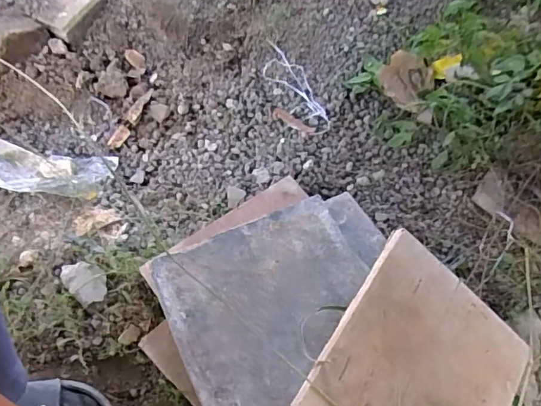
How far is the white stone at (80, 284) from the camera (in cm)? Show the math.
Edge pixels: (59, 278), (106, 278)
Physical size: about 6.2 cm
Size in the image = 106 - 59 = 47 px
Focal length: about 470 px
Distance = focal length * physical size / size in the image = 470 * 6.2 / 47 = 62.0 cm
